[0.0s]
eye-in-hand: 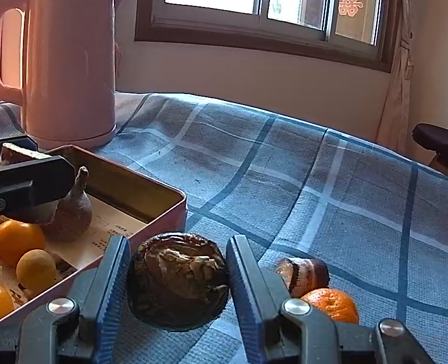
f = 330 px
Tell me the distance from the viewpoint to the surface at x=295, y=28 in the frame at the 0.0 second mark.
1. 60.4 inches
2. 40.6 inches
1. 60.4 inches
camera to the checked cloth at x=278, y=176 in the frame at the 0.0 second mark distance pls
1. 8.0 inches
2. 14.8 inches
2. 14.8 inches
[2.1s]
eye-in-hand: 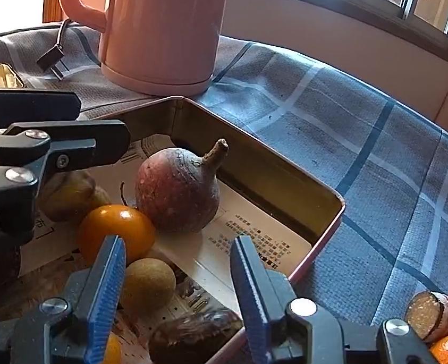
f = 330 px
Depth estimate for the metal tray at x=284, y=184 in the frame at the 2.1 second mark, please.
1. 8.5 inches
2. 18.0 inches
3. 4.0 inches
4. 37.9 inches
1. 8.5 inches
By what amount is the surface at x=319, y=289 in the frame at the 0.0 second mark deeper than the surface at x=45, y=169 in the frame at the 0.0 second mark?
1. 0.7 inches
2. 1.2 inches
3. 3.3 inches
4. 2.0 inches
3. 3.3 inches
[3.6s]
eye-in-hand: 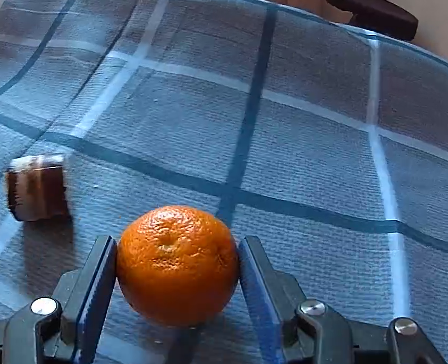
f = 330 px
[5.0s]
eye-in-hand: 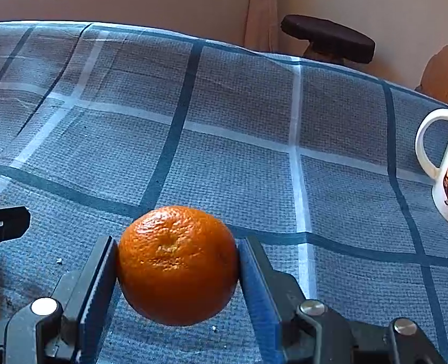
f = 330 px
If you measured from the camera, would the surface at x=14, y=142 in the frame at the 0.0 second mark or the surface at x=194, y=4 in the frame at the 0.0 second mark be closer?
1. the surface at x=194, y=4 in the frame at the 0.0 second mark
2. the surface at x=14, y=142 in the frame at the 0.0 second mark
2. the surface at x=14, y=142 in the frame at the 0.0 second mark
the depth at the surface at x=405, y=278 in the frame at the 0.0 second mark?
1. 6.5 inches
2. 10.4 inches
2. 10.4 inches
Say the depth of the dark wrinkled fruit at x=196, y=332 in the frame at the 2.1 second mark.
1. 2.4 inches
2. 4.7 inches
2. 4.7 inches
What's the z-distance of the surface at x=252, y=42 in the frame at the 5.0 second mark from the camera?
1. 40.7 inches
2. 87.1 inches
2. 87.1 inches
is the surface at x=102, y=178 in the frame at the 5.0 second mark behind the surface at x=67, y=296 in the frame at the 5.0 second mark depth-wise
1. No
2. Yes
2. Yes
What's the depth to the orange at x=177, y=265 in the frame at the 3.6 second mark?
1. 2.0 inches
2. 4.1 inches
2. 4.1 inches
